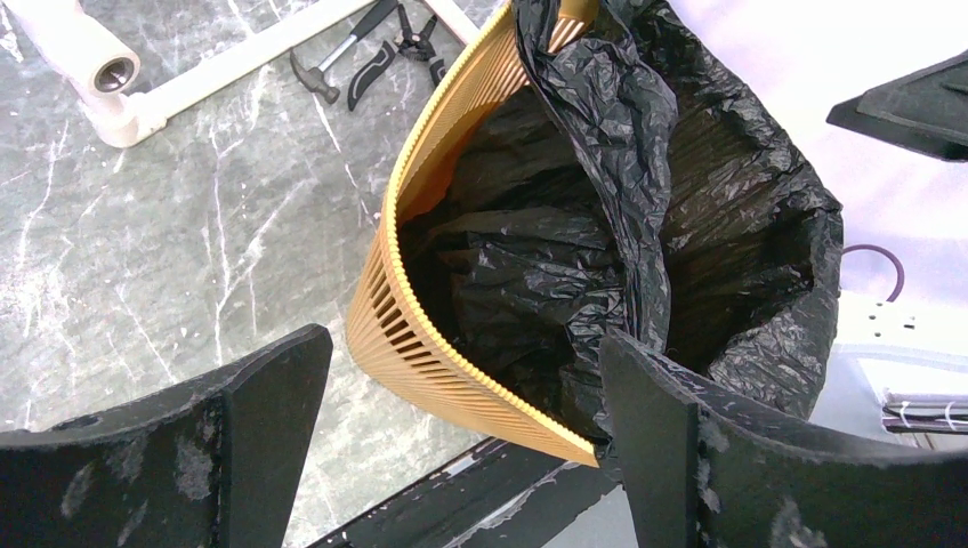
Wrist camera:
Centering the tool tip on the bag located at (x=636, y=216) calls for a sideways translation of 6.9 centimetres to the right.
